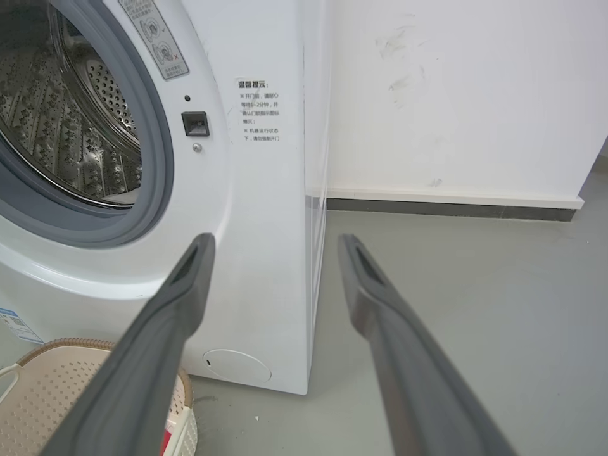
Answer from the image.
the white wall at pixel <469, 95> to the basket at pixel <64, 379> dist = 1.03 metres
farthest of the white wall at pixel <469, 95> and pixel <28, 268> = the white wall at pixel <469, 95>
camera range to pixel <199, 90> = 0.25 metres
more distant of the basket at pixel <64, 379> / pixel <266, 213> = the basket at pixel <64, 379>
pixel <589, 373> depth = 0.58 metres
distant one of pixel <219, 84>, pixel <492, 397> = pixel <492, 397>
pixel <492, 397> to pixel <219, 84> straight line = 0.64 metres
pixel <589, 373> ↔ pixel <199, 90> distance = 0.78 metres
